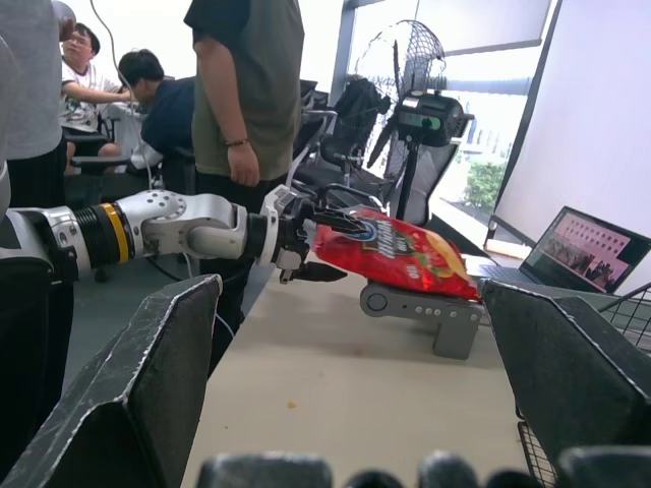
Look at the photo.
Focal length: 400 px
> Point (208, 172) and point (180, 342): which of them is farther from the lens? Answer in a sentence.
My answer is point (208, 172).
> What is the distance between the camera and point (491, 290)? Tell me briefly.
Maybe 9.8 centimetres.
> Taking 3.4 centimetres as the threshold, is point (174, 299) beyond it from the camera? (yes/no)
yes
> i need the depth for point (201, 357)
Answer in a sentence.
Point (201, 357) sits about 8.7 centimetres away.
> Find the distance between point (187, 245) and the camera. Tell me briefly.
About 42.2 centimetres from the camera.
